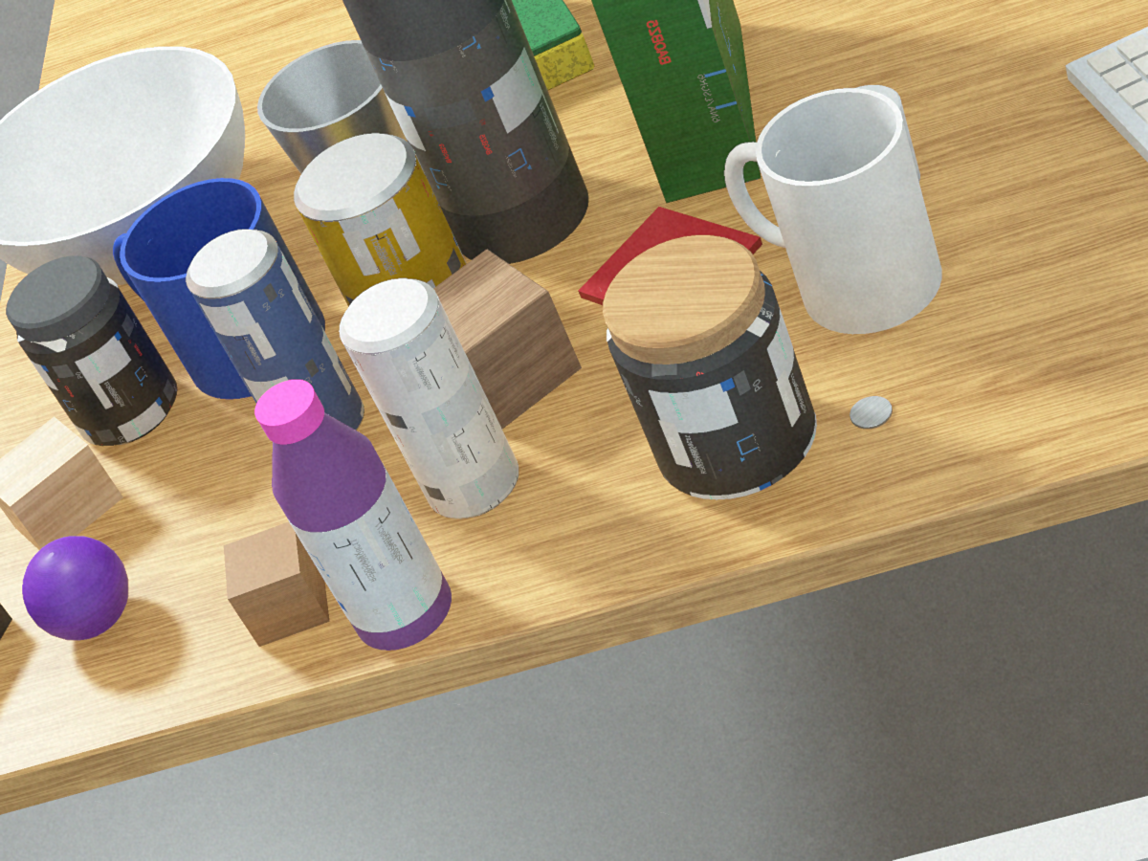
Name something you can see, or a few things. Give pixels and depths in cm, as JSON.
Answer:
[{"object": "mug", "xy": [849, 219], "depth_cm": 109.6}]

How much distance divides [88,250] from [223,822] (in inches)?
31.21

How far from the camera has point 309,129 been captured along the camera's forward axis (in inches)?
50.64

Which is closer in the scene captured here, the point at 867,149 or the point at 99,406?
the point at 867,149

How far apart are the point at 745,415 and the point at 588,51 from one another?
426mm

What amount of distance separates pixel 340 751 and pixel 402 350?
3.219 feet

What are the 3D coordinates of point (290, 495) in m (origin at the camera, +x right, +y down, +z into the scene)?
(-0.136, 0.031, 1.027)

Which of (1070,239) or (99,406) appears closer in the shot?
(1070,239)

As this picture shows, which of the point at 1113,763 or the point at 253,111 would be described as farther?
the point at 1113,763

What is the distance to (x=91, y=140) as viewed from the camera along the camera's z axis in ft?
4.814

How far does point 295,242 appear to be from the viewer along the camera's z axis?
1.376 m

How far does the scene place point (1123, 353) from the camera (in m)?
1.083

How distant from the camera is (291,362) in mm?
1171

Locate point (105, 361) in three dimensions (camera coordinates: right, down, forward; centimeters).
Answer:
(-27.1, -4.0, 123.9)

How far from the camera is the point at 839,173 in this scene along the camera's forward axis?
1168mm

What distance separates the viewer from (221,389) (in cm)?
128.0

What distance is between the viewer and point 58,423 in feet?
4.080

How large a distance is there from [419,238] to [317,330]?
83mm
